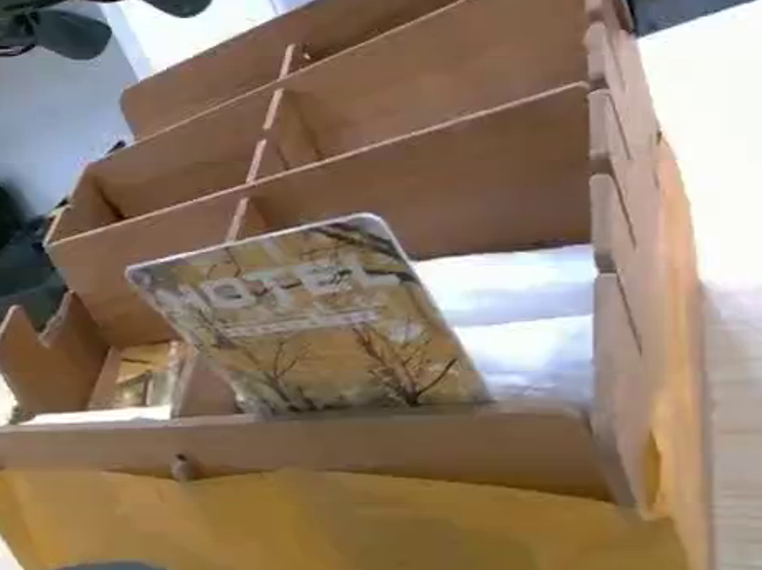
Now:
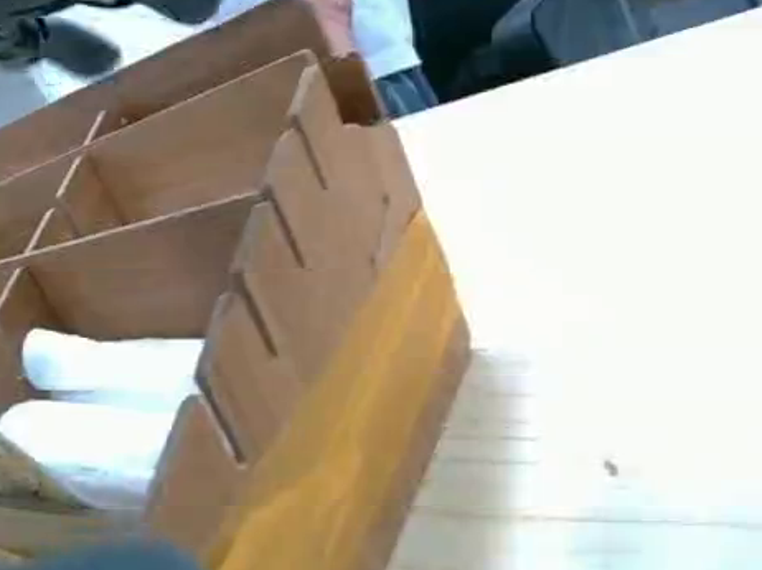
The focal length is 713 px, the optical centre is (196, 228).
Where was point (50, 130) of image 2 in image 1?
[211, 77]
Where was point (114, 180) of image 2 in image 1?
[311, 113]
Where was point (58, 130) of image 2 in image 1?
[221, 76]
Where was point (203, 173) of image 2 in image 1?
[429, 98]
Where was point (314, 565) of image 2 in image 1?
[690, 472]
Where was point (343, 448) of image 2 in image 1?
[678, 355]
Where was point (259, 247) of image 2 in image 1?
[610, 134]
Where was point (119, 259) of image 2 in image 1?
[381, 176]
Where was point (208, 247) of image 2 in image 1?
[509, 151]
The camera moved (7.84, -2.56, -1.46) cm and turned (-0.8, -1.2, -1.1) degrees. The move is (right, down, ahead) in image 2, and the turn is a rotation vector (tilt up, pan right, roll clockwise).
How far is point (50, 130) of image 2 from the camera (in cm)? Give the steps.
In image 1: (211, 77)
Lens distortion: small
Corrected for the turn = (211, 77) rotated by (0.8, 1.2, 1.1) degrees = (229, 67)
Shift in x = 229 - 50 = 179 px
Pixels from centre = 229 - 196 = 33 px
Depth = (focal length * move right - pixels from centre * move ahead) / shift = (713 * 7.84 - 33 * (-1.46)) / 179 = (5589.92 - (-48.18)) / 179 = 5638.1 / 179 = 31.5 cm
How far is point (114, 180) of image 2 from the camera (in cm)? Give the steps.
In image 1: (311, 113)
Lens distortion: small
Corrected for the turn = (311, 113) rotated by (0.8, 1.2, 1.1) degrees = (329, 105)
Shift in x = 329 - 114 = 215 px
Pixels from centre = 329 - 196 = 133 px
Depth = (focal length * move right - pixels from centre * move ahead) / shift = (713 * 7.84 - 133 * (-1.46)) / 215 = (5589.92 - (-194.18)) / 215 = 5784.1 / 215 = 26.9 cm
